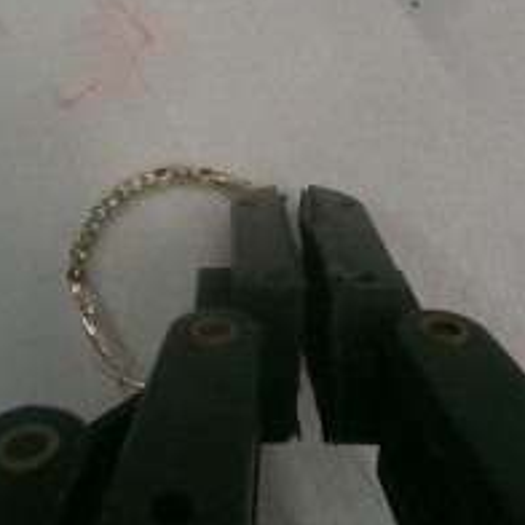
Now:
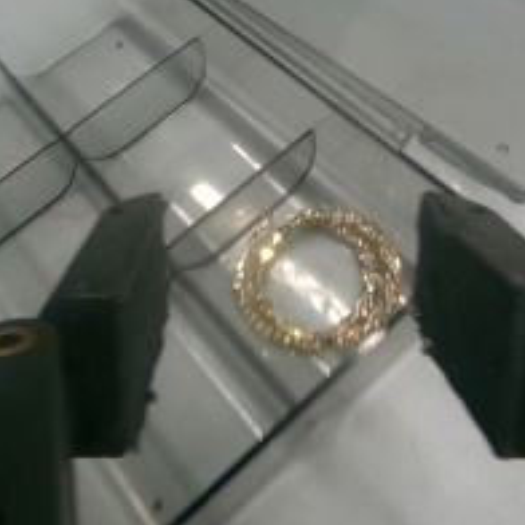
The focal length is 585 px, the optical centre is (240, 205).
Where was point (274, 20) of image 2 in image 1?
out of view
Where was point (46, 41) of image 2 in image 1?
out of view
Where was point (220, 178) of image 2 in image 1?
out of view
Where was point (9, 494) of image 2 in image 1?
on the gripper
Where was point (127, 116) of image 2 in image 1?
out of view
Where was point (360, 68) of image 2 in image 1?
out of view
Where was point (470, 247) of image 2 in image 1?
on the gripper
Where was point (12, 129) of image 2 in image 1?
out of view
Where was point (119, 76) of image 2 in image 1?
out of view
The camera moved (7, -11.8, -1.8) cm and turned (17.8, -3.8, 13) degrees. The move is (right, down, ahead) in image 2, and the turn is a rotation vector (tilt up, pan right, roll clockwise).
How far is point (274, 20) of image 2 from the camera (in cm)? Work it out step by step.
In image 1: out of view, so can't triangulate
Depth ≈ 23.4 cm
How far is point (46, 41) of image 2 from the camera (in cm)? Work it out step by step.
In image 1: out of view, so can't triangulate
Depth ≈ 23.8 cm
